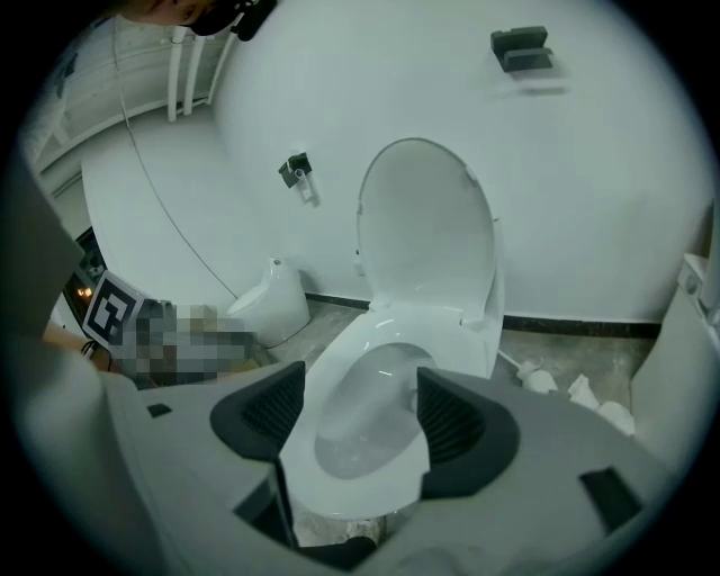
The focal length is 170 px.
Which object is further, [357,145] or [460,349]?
[357,145]

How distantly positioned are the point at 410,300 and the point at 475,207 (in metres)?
0.27

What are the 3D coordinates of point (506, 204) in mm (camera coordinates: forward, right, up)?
(425, 477, 264)

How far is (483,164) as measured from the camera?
1.327ft

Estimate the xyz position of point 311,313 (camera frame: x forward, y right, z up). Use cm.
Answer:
(146.9, -45.7, -26.2)

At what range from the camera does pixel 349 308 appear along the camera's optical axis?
4.339 feet

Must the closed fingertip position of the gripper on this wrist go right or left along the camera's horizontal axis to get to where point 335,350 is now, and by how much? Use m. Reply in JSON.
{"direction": "left", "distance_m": 0.057}

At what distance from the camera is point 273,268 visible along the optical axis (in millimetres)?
1114

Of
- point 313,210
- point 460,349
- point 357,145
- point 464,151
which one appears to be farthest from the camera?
point 313,210

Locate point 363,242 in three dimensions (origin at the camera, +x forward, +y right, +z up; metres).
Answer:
(0.480, 0.006, 0.121)

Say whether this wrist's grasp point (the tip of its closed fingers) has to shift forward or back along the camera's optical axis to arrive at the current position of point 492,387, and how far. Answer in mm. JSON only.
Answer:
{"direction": "back", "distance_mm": 55}

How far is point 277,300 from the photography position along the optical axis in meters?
1.12

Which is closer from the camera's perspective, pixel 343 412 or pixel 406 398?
pixel 343 412

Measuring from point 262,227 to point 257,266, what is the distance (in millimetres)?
396

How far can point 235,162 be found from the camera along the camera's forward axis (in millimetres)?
1200

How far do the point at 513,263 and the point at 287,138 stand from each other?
1295 mm

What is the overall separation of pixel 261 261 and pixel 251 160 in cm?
96.0

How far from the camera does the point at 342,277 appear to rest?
1186 millimetres

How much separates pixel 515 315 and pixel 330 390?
2.605 feet

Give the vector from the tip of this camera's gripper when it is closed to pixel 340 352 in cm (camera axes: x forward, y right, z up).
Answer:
(28.6, -4.6, -11.4)

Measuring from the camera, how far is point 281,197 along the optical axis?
3.589 feet

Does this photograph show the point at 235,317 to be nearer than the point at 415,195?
No

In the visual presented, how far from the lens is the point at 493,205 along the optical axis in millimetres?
455

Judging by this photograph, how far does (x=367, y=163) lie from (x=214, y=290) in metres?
1.67

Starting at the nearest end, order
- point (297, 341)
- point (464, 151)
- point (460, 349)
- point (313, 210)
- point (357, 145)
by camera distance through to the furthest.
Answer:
point (460, 349) → point (464, 151) → point (357, 145) → point (313, 210) → point (297, 341)

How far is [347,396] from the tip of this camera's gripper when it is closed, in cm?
32.7

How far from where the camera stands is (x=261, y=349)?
1.17 metres
